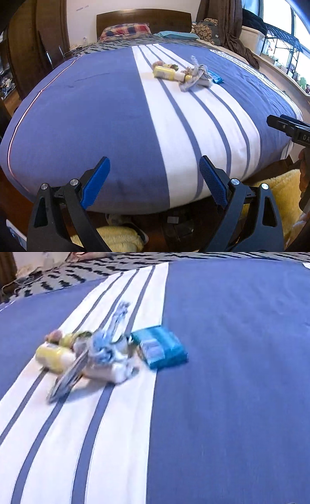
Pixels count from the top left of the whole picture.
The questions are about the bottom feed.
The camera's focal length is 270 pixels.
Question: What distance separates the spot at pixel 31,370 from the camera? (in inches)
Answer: around 14.0 inches

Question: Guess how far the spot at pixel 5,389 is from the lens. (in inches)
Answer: around 12.9 inches

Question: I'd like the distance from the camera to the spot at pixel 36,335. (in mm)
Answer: around 488 millimeters

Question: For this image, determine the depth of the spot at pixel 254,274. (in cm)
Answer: around 62.3 centimeters

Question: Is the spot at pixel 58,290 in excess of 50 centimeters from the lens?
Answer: yep

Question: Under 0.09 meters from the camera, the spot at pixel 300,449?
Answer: nope

